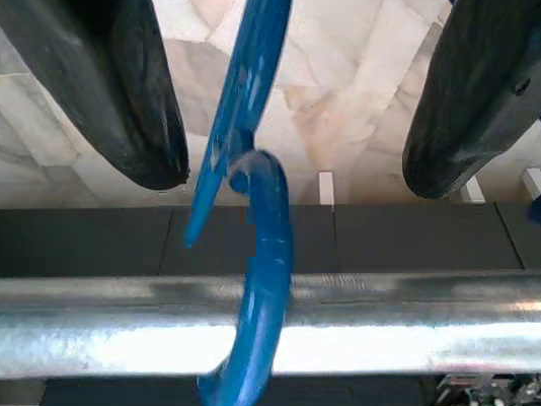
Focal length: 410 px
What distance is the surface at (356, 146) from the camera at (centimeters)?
99.3 cm.
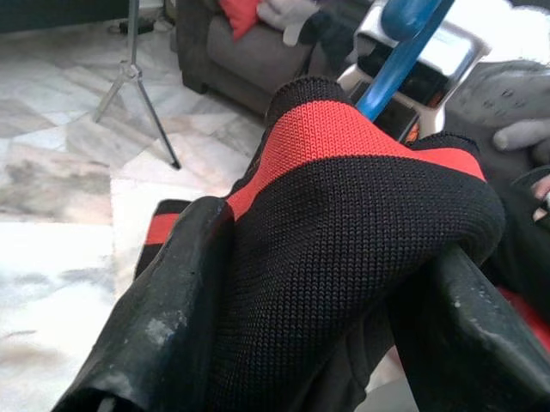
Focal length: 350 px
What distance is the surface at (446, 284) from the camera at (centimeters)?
6.3 cm.
